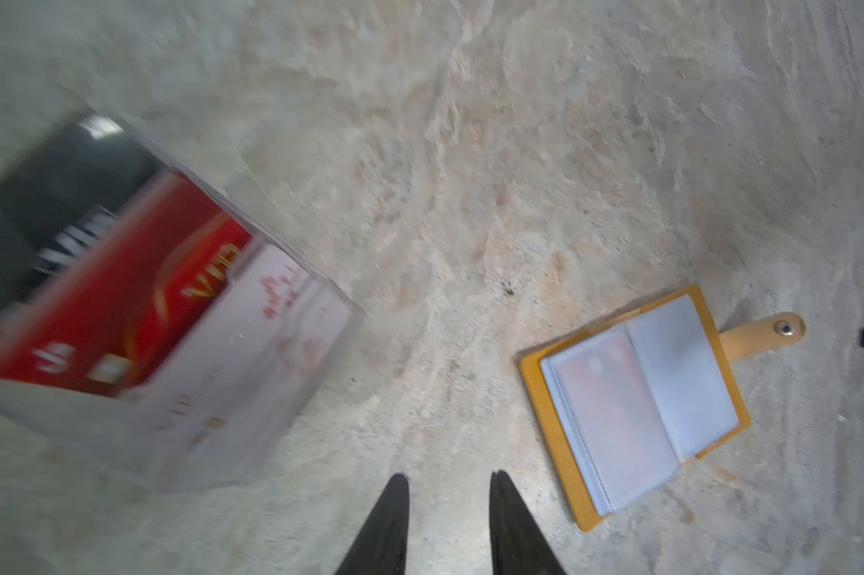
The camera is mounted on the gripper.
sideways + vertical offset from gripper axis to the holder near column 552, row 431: Right 0.070 m, then down 0.073 m.
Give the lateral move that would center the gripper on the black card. Left 0.141 m.
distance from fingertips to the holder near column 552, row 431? 0.135 m.
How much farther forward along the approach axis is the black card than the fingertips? 0.065 m.
